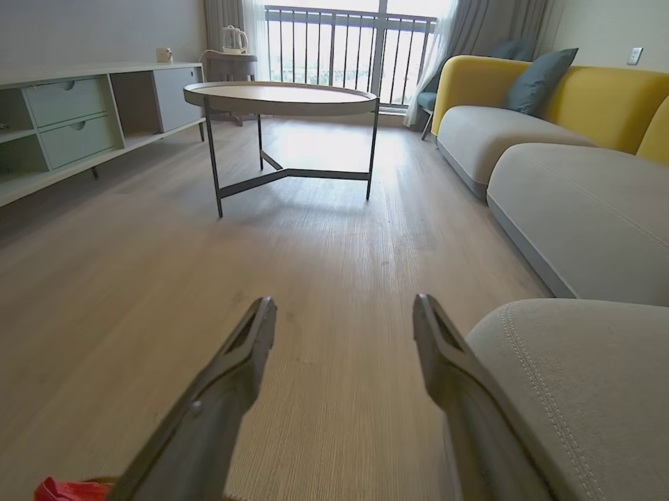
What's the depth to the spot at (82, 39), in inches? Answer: Approximately 67.3 in.
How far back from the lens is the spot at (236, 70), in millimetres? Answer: Approximately 2900 mm.
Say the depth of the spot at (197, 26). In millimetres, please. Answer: Approximately 2829 mm.
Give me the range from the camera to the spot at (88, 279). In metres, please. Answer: Approximately 1.033 m.
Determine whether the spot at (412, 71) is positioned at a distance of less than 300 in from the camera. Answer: Yes.
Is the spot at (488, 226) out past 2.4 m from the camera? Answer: No.
